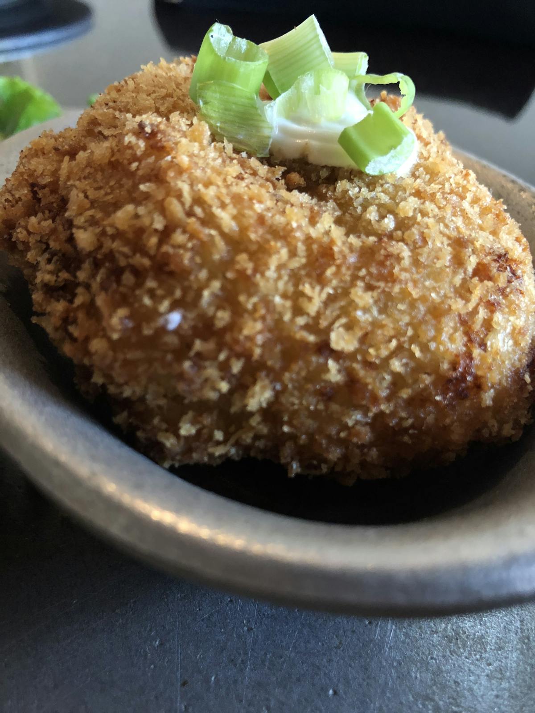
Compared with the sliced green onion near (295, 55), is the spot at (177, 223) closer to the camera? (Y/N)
Y
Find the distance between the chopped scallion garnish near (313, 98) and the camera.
Approximately 12.3 cm
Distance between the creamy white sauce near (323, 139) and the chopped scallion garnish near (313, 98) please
Approximately 0.6 cm
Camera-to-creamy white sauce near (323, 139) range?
Approximately 12.3 cm
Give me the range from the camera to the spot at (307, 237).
Approximately 11.2 cm
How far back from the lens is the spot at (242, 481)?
Approximately 12.2 cm
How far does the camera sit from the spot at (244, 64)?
Approximately 12.2 cm
